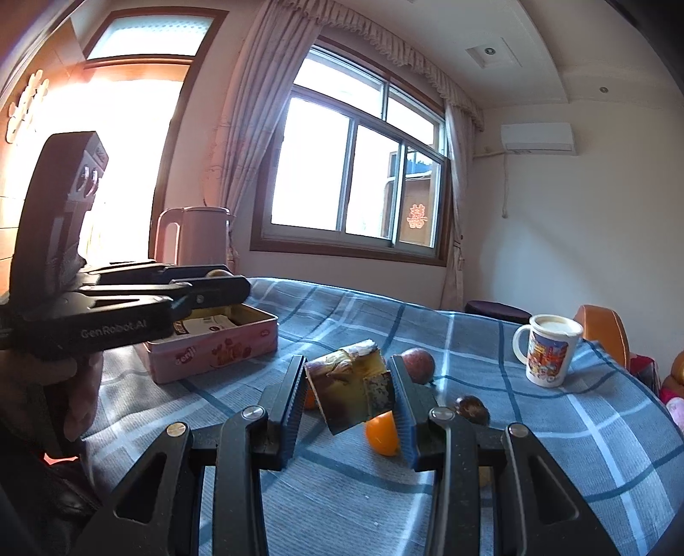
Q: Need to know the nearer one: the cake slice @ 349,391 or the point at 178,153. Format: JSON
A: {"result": "cake slice @ 349,391"}
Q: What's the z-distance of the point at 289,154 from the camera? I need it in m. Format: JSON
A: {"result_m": 1.394}
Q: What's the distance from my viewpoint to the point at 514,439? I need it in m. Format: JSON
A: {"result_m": 0.057}
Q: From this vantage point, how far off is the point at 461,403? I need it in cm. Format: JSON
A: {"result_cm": 23.0}
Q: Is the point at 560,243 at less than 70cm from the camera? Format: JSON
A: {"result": false}
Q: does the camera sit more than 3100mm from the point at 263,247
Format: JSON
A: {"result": false}
